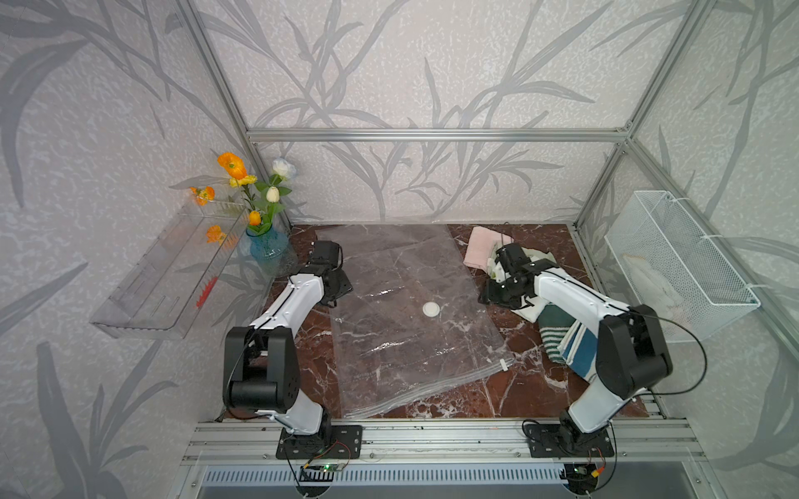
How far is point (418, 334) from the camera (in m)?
0.932
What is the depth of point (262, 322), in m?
0.481
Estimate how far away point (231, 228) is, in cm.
72.4
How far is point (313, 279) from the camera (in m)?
0.619
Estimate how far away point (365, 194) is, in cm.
117.0
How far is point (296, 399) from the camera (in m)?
0.493
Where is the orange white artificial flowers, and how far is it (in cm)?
(261, 198), 92.9 cm
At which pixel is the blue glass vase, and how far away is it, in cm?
(272, 250), 98.9 cm
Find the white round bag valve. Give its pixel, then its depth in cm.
(431, 309), 97.3 cm
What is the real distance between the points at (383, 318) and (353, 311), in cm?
10.6
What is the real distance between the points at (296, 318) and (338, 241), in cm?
67.9
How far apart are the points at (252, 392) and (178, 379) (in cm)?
43.3
